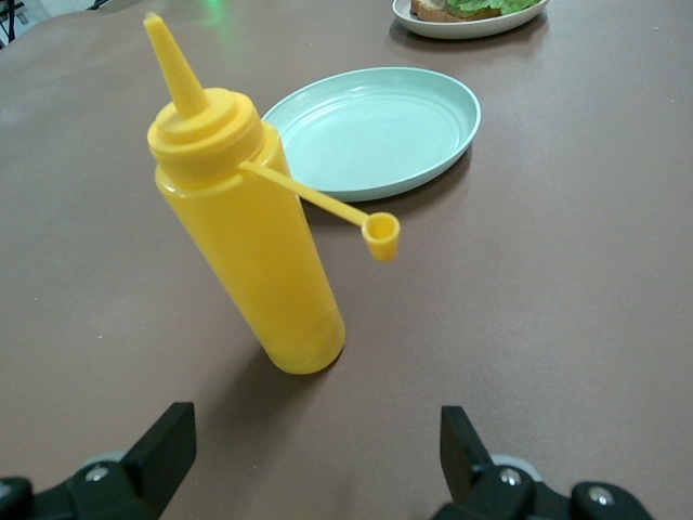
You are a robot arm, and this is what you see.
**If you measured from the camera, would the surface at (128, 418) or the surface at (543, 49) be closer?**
The surface at (128, 418)

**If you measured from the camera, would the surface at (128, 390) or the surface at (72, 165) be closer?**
The surface at (128, 390)

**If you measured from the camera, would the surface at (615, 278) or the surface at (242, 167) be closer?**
The surface at (242, 167)

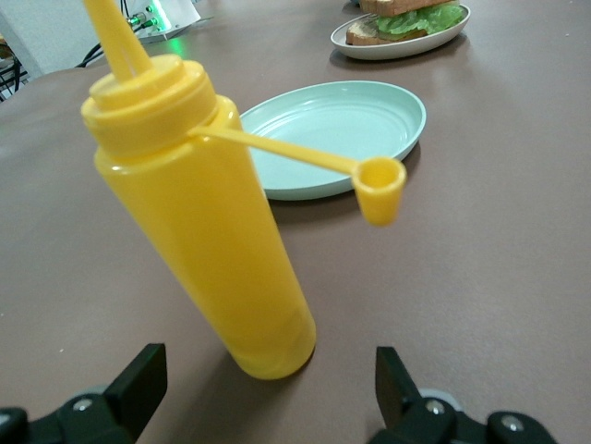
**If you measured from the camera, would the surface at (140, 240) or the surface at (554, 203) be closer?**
The surface at (554, 203)

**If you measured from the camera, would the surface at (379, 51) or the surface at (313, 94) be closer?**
The surface at (313, 94)

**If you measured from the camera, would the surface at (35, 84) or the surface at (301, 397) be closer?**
The surface at (301, 397)

